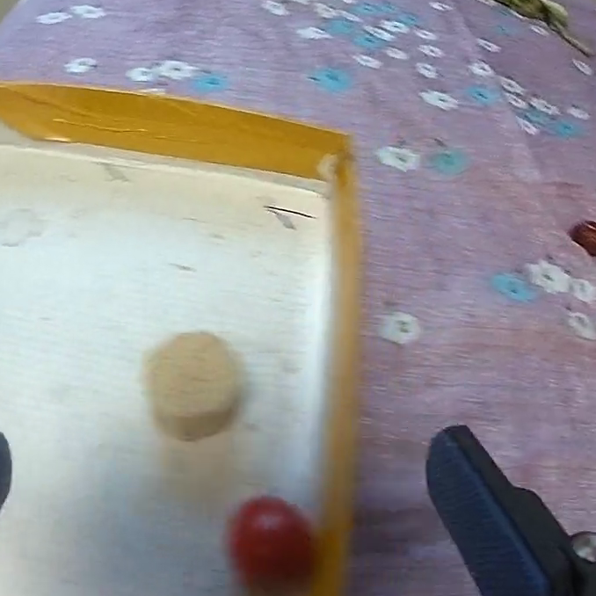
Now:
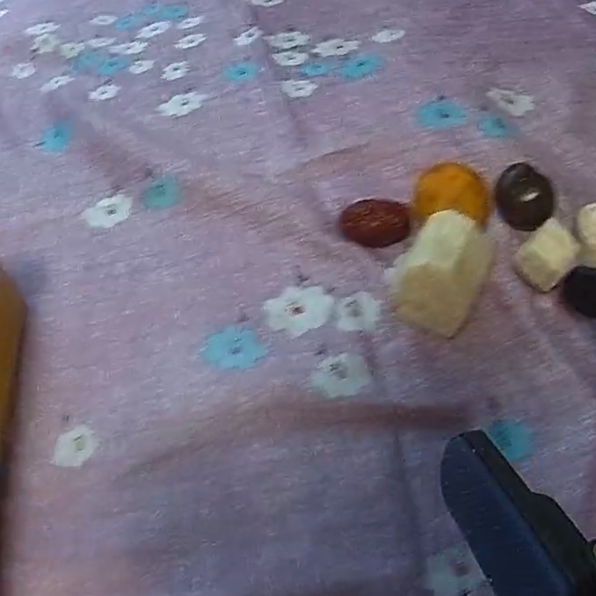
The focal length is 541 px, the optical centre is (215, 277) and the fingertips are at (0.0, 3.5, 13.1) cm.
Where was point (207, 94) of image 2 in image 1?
[458, 100]
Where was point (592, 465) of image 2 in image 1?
out of view
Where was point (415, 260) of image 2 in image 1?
out of view
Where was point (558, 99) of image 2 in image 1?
out of view
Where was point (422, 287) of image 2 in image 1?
out of view
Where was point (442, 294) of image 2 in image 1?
out of view
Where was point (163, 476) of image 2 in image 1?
[477, 364]
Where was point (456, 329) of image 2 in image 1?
out of view
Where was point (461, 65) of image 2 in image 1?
out of view
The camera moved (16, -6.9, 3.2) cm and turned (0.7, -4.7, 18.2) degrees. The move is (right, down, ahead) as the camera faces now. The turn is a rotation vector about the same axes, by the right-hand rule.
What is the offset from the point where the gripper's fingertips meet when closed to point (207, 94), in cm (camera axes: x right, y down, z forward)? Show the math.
Same point in image 1: (458, 100)
Lens distortion: too large to triangulate
Depth ≈ 30.3 cm
Right of the camera ≈ -0.5 cm
Down from the camera ≈ -10.7 cm
Offset = (right, down, depth) − fingertips = (-0.5, -10.7, 30.3) − (0.0, 3.5, 13.1) = (-0.5, -14.2, 17.2) cm
Would the fingertips close on that exact spot? no
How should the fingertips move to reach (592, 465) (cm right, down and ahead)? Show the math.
Same point in image 1: out of view, so can't triangulate
Depth ≈ 14.0 cm
Right of the camera ≈ 12.5 cm
Down from the camera ≈ 6.3 cm
Offset = (right, down, depth) − fingertips = (12.5, 6.3, 14.0) − (0.0, 3.5, 13.1) = (12.5, 2.8, 0.9) cm
Would the fingertips close on that exact spot? no
